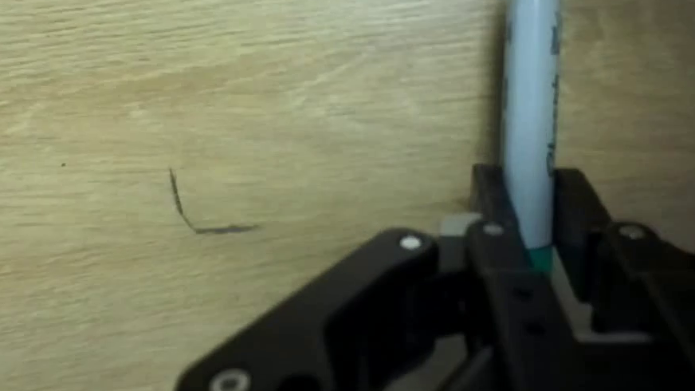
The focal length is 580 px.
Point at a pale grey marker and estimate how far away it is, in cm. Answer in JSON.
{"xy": [534, 55], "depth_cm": 15.8}
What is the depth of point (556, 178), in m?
0.17
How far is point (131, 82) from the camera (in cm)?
21.9
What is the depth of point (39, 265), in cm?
23.8
